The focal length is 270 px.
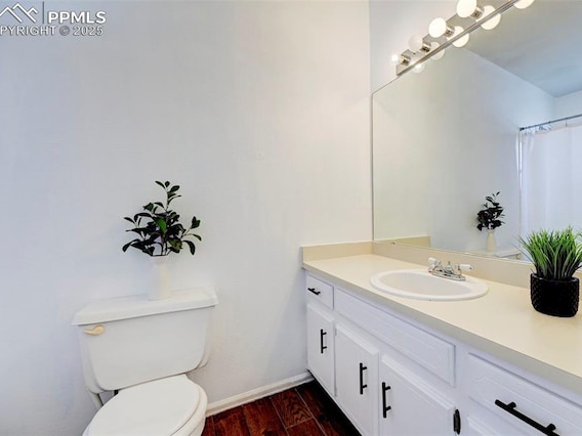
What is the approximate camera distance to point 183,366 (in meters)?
1.24

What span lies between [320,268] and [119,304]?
94cm

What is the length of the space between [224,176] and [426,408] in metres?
1.31

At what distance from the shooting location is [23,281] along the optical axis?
1.21 meters

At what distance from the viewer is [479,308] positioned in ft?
2.74

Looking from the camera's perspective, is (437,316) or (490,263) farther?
(490,263)

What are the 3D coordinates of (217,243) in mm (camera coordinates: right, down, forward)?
(-390, 135, 1478)

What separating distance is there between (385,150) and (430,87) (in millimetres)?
434

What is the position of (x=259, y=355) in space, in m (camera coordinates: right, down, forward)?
(-0.18, 0.80, 1.58)

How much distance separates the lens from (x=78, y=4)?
1.27m

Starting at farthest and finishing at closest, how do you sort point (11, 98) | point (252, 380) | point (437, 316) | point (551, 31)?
point (252, 380), point (11, 98), point (551, 31), point (437, 316)

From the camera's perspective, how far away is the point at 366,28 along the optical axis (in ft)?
5.95

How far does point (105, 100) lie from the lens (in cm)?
130

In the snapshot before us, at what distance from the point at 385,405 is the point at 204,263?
104cm

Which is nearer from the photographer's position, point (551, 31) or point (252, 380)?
point (551, 31)

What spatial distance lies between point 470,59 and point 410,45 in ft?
1.11

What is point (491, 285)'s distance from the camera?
1084 mm

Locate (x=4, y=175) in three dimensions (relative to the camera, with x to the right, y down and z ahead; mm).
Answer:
(-1182, -176, 1187)

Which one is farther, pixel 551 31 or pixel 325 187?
pixel 325 187

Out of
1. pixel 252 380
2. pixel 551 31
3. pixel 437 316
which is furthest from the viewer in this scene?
pixel 252 380

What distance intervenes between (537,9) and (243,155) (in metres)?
1.41

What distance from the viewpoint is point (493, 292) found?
992 mm

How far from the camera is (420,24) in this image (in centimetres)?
146
